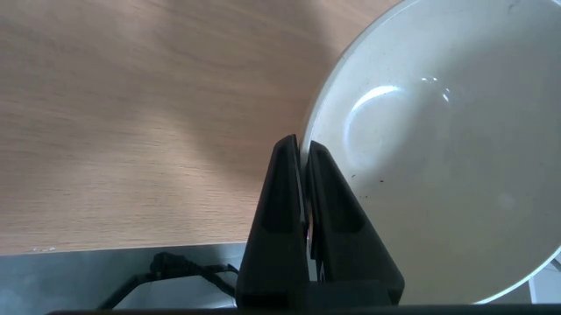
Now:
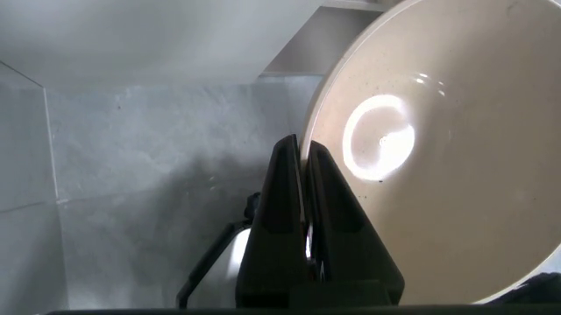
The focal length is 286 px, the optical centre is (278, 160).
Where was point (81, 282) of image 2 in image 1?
out of view
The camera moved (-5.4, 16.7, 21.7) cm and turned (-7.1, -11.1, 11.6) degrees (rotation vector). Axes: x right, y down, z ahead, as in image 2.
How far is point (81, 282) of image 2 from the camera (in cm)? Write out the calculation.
In image 1: out of view, so can't triangulate
Depth ≈ 63.9 cm
